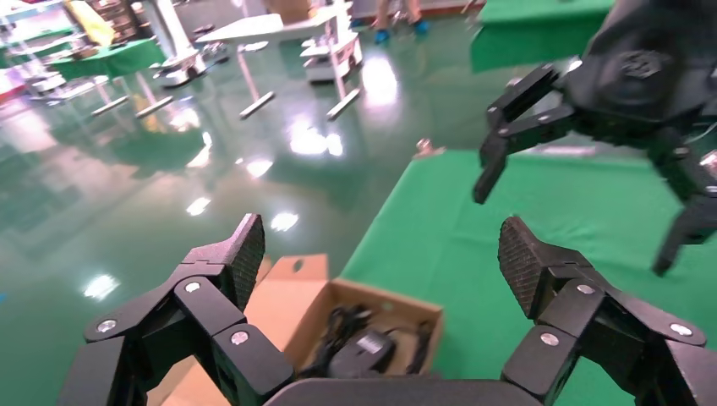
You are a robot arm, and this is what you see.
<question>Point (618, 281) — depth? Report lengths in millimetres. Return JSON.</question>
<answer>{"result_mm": 640}</answer>
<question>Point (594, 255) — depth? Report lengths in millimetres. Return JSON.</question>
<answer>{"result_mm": 694}</answer>
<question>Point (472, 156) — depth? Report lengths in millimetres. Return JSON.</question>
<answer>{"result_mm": 1035}</answer>
